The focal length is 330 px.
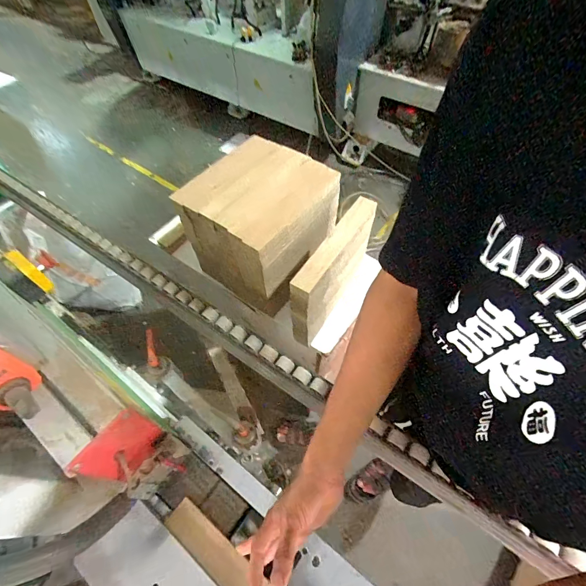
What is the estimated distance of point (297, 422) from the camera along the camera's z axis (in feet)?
4.76

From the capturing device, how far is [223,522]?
0.53 m

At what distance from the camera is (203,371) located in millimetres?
876

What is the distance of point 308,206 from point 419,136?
5.367 feet

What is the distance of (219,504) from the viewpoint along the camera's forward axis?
541 mm

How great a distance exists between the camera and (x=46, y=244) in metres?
1.54

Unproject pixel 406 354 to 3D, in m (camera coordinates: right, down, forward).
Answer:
(0.160, 0.087, 0.472)

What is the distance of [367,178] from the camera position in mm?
2146

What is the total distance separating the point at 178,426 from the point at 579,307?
2.001 feet

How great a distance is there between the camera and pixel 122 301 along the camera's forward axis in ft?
6.13

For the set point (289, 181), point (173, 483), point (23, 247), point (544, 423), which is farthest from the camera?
point (23, 247)

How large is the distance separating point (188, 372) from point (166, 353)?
0.08 meters

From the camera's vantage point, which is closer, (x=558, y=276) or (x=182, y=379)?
(x=558, y=276)

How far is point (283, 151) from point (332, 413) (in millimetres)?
636

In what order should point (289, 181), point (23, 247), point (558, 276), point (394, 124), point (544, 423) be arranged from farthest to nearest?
point (394, 124)
point (23, 247)
point (289, 181)
point (544, 423)
point (558, 276)

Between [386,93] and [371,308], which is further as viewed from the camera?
[386,93]

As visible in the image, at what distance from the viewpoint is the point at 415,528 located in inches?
52.32

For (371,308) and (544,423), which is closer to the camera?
(544,423)

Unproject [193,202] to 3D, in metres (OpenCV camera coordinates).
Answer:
(-0.224, -0.203, 0.751)

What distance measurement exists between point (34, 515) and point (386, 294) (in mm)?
688

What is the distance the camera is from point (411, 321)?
465 millimetres

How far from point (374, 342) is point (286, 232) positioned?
0.33 metres

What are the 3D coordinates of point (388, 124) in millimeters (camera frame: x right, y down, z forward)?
(535, -947, 1878)
